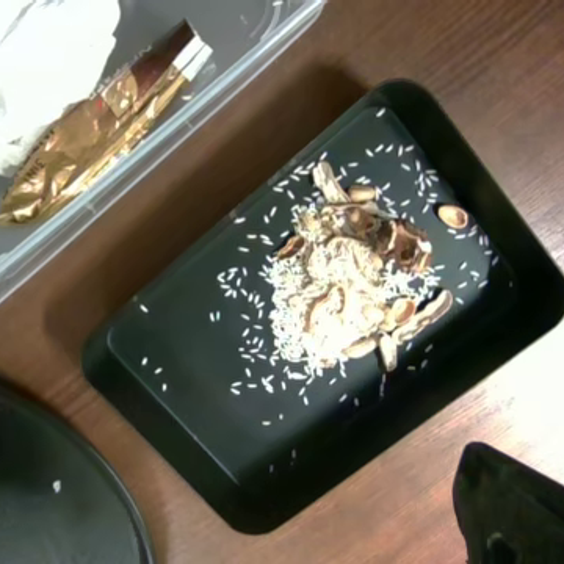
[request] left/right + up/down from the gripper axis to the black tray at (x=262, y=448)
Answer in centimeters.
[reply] right: 3.8 cm, down: 20.3 cm
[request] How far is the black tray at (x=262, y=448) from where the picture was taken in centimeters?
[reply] about 38.2 cm
